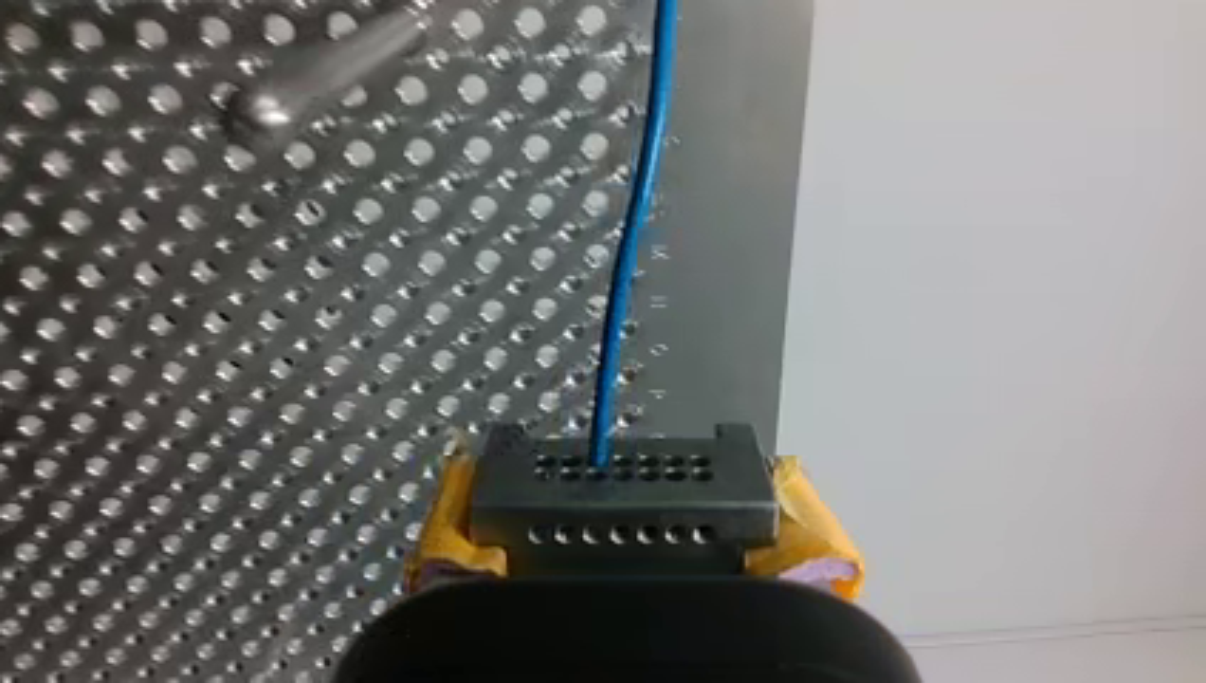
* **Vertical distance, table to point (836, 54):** 0.000m.
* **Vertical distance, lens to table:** 0.295m.
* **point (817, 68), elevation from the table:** 0.000m.
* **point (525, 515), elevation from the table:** 0.200m.
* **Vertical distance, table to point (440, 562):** 0.203m.
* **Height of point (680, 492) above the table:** 0.200m.
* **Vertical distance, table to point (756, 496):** 0.202m.
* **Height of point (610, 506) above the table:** 0.201m.
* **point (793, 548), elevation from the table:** 0.206m.
